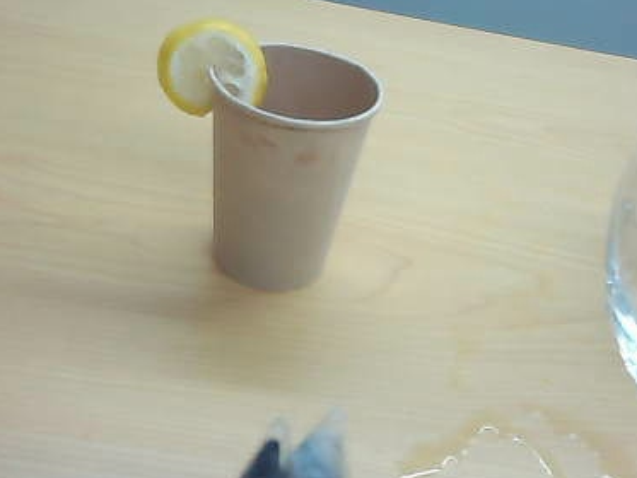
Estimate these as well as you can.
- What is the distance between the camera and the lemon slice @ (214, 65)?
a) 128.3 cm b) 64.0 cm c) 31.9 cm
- c
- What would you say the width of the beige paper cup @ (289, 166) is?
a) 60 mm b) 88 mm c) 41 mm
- a
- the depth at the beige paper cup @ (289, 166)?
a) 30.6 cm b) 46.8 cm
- a
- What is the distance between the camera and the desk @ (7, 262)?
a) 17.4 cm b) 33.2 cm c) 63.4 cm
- b
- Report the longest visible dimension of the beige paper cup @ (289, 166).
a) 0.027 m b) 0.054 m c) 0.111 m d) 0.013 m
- c
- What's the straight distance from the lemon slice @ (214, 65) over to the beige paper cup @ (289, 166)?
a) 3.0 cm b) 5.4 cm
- b
